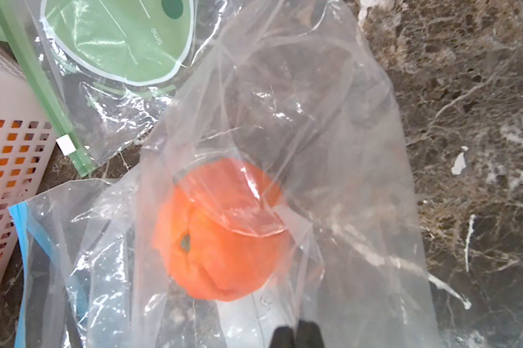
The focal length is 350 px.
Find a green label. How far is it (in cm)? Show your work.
Pixel: (118, 6)
Edge pixels: (41, 14), (193, 7)
Size in the image = √((193 - 41)² + (14 - 7)²) = 152 px
Real size ≈ 10.4 cm
Depth = focal length × real size / size in the image = 350 × 10.4 / 152 = 23.9 cm
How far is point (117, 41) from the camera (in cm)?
24.5
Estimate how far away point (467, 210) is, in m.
0.18
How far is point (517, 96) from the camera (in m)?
0.18
